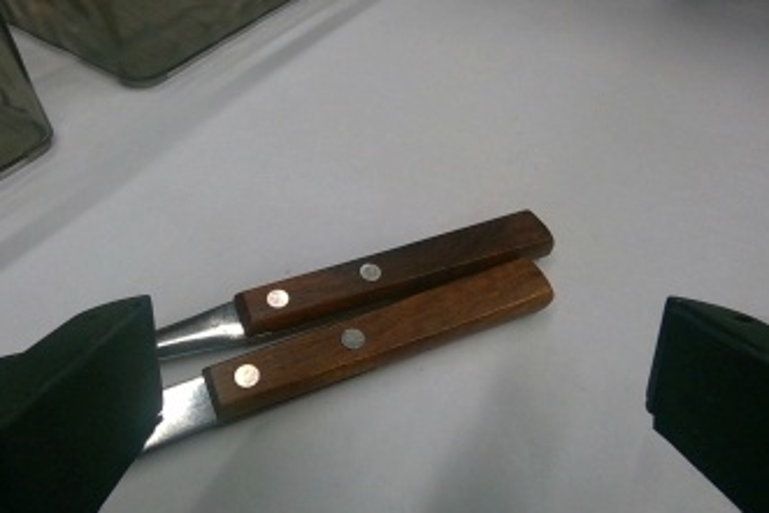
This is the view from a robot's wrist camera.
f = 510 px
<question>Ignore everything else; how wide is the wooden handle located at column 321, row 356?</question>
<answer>1.3 cm.</answer>
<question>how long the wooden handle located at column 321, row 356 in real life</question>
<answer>9.8 cm.</answer>
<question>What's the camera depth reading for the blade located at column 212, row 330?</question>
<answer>13.1 cm.</answer>
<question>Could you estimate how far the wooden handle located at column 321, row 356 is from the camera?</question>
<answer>12.7 cm.</answer>
